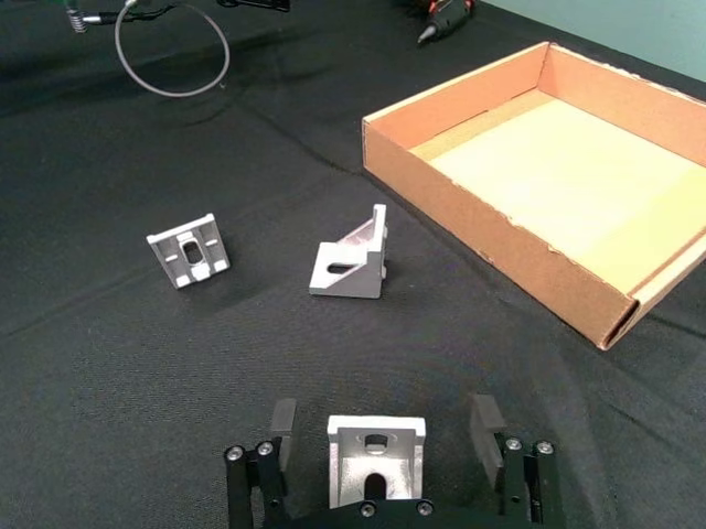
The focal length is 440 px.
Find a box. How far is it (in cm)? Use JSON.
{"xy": [559, 162], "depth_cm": 32.1}
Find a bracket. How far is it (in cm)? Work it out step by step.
Pixel: (190, 250)
Edges: (160, 263), (221, 241)
Size in the image = sqrt((221 - 160)^2 + (263 - 241)^2) = 65 px
Physical size ≈ 3.3 cm
Depth = focal length * physical size / size in the image = 440 * 3.3 / 65 = 22.3 cm
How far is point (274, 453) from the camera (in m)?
0.134
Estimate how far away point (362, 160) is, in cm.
32.8
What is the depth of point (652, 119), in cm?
32.8
